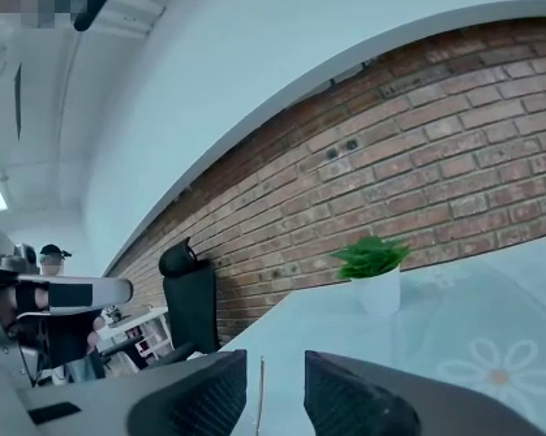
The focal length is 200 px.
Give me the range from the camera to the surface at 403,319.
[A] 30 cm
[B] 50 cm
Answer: [A] 30 cm
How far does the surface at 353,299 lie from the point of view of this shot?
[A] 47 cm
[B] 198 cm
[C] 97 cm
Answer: [A] 47 cm
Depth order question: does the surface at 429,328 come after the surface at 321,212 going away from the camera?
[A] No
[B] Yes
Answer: [A] No
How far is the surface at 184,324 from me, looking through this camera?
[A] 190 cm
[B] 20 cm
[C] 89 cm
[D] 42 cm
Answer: [C] 89 cm
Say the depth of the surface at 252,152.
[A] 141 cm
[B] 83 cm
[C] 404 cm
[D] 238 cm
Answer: [B] 83 cm
